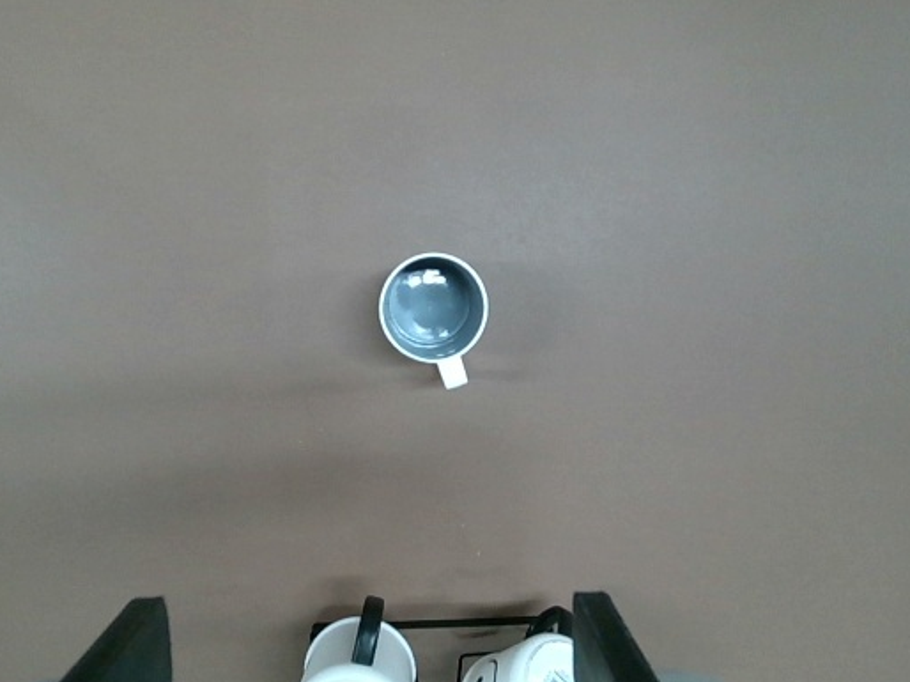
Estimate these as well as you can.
In the gripper's forward direction, the gap from the tips to the cup at 360,672 measures 31.4 cm.
With respect to the fingers, the cup at 360,672 is located on the left.
The gripper, to aim squarely at the cup at 360,672, must move in the image down.
